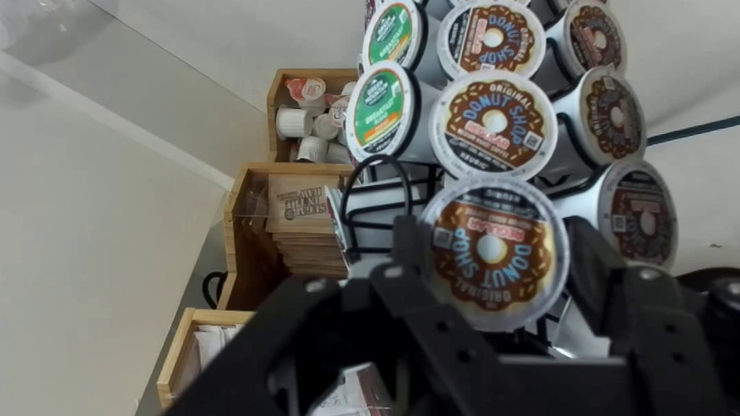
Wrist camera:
How far does pixel (249, 24) lie from the point of view of this shot? Round it.
49 cm
Let me know the depth of the Donut Shop coffee pod at (492, 271). Round it.
16 cm
Distance of the Donut Shop coffee pod at (492, 271) relative to pixel (208, 378)? Round it.
10 cm
I need the actual distance from pixel (249, 24) to pixel (114, 91), not the on-screen one. Round it.
14 cm
Give me the range from the camera to pixel (460, 402). Round it.
7 cm
